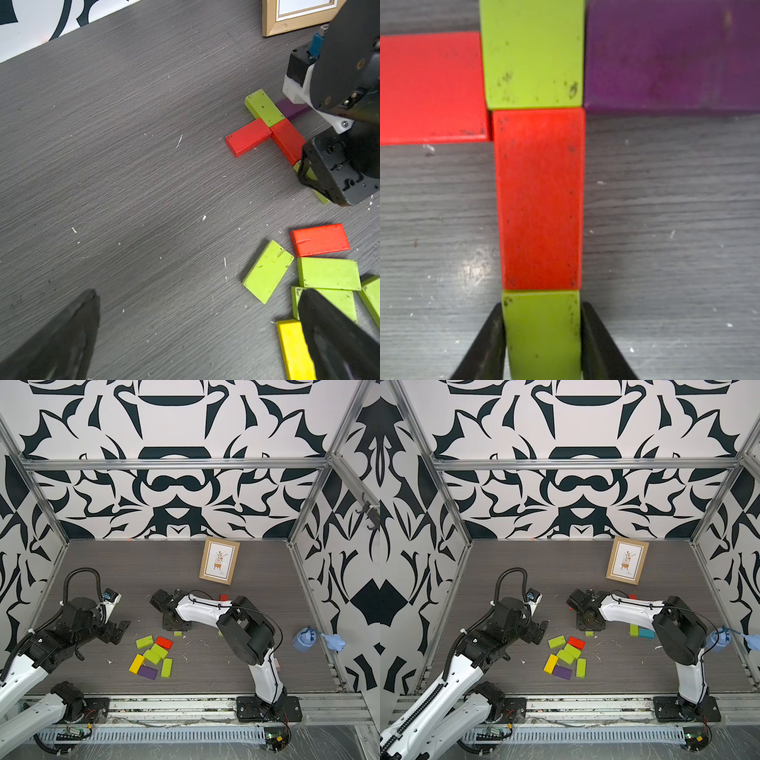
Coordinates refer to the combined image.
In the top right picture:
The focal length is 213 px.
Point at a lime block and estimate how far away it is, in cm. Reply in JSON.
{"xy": [540, 315], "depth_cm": 7.5}
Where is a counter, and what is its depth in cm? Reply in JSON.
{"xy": [384, 229], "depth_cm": 9.0}
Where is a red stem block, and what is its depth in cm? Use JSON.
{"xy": [539, 198], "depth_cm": 6.7}
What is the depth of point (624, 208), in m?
0.084
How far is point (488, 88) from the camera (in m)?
0.061
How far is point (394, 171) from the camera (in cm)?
8.5
